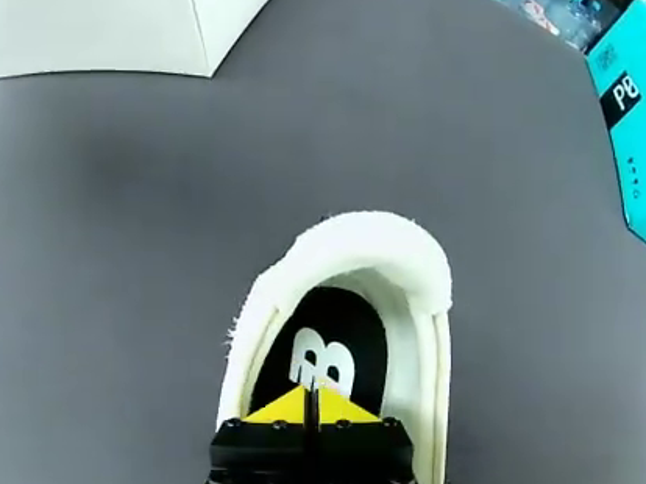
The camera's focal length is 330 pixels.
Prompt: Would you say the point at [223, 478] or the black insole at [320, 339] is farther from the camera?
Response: The black insole at [320, 339] is deeper.

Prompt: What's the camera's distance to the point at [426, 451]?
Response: Somewhere near 0.092 metres.

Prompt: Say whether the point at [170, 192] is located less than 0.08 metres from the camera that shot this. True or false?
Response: False.

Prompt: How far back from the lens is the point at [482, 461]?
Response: Roughly 0.164 metres.

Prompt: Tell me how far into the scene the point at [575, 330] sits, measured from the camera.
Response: About 0.194 metres from the camera.

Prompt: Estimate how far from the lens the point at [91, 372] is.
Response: It's 0.160 metres away.

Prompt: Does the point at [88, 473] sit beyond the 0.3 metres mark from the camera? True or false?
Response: False.

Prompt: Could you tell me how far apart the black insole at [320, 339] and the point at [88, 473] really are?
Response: Best guess: 0.196 metres.

